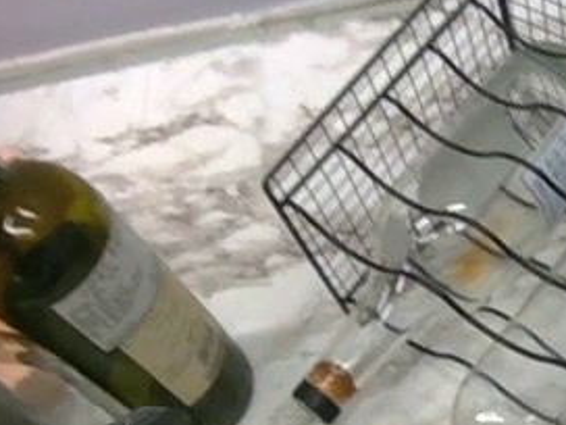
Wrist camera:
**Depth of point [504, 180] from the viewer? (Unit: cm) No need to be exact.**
approximately 49 cm

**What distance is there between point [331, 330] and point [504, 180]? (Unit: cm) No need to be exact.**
approximately 16 cm

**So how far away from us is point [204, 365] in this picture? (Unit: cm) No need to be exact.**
approximately 52 cm

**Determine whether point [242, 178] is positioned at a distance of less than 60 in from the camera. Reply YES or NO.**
YES

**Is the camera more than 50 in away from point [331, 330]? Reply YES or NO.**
NO

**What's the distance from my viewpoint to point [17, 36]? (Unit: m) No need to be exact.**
approximately 0.82 m

